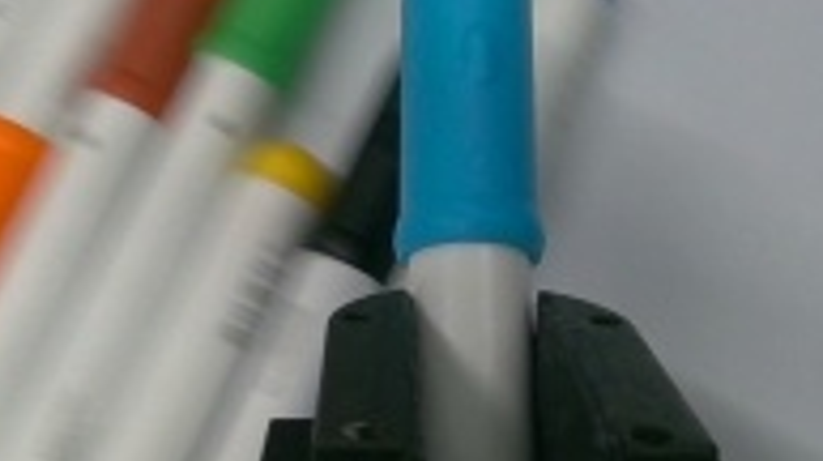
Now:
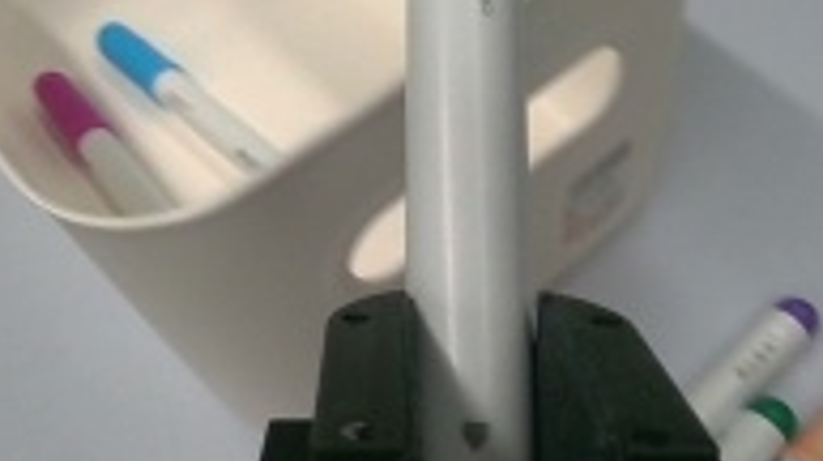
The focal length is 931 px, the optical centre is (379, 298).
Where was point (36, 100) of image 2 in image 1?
out of view
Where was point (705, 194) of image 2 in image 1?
out of view
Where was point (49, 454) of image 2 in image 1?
out of view
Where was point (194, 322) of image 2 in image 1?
out of view
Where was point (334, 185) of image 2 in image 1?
out of view
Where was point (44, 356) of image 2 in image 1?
out of view
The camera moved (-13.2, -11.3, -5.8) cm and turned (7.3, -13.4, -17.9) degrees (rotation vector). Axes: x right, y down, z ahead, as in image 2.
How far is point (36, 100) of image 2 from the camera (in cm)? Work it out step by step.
In image 1: out of view, so can't triangulate
Depth by eye: about 37.1 cm
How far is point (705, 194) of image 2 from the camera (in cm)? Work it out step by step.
In image 1: out of view, so can't triangulate
Depth by eye: about 32.1 cm
